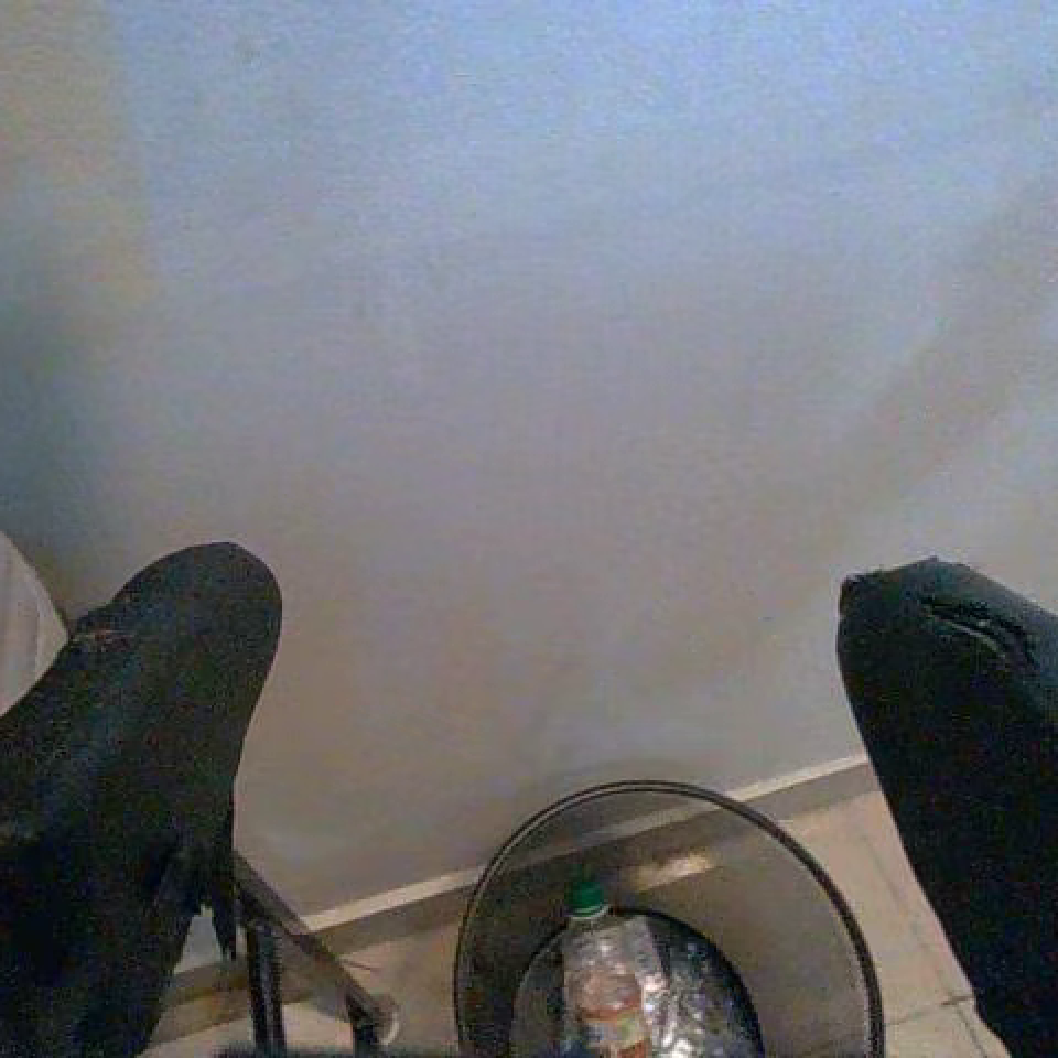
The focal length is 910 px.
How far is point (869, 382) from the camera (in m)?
0.405
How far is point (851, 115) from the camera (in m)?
0.291
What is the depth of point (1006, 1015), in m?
0.073
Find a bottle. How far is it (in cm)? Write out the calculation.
Pixel: (600, 990)
Endpoints: (565, 977), (630, 964)
Size in the image = √((630 - 565)² + (977 - 964)²) = 66 px
Physical size ≈ 5.5 cm
Depth = focal length · physical size / size in the image = 910 · 5.5 / 66 = 75.8 cm
